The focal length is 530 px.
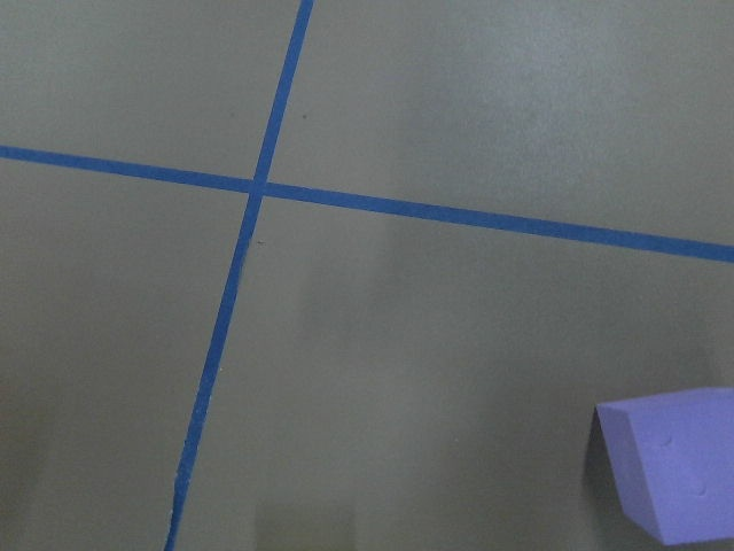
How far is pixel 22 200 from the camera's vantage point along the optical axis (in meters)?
0.398

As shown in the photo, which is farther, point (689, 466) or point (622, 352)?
point (622, 352)

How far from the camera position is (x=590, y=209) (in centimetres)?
32.7

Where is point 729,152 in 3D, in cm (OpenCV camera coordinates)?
(22.0, -7.4, 32.0)

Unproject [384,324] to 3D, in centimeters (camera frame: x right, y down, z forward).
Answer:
(1.1, 3.2, 33.3)

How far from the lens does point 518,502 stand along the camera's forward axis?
0.986 ft

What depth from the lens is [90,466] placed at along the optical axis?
0.346 metres

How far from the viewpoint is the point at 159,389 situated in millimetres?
349

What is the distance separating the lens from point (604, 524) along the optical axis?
11.47 inches

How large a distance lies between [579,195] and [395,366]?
0.514 ft

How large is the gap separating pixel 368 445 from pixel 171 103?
0.927 feet

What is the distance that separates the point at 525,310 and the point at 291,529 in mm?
193

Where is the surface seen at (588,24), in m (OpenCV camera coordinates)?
(0.147, -0.165, 0.351)

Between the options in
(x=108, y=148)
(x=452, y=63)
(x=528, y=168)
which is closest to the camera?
(x=528, y=168)

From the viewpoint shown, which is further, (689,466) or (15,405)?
(15,405)

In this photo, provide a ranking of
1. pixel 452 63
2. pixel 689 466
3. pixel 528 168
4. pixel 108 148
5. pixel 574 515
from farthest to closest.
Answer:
pixel 108 148
pixel 452 63
pixel 528 168
pixel 574 515
pixel 689 466

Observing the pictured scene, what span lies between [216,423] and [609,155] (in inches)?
11.84

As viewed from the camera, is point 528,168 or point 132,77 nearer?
point 528,168

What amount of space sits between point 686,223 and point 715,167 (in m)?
0.040

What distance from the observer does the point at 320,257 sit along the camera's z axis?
34.9cm

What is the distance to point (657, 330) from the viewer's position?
307mm

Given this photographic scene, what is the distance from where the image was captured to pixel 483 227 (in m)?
0.335

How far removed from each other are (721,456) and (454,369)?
0.138m
